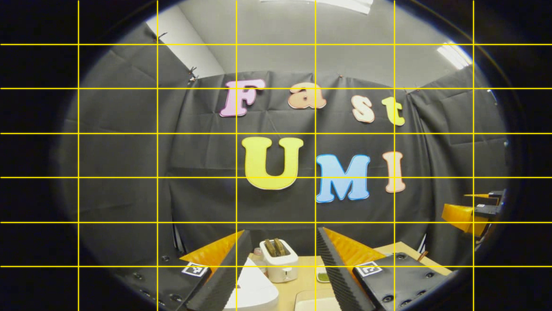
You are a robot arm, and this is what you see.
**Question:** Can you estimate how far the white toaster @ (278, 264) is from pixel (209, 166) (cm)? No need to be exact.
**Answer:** 73

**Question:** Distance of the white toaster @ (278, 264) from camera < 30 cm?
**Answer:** Nope

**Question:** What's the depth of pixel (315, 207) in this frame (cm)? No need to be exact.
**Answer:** 84

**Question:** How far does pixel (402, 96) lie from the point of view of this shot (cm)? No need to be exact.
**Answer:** 96

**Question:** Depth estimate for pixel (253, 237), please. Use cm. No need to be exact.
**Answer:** 80

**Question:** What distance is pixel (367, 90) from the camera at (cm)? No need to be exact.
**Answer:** 98

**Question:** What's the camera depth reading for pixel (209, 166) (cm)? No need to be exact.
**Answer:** 88

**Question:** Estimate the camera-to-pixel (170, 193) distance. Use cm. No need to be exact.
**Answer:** 82

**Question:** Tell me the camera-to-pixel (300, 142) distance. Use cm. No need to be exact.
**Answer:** 91

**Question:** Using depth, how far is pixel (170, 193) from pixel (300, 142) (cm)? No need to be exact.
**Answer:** 95

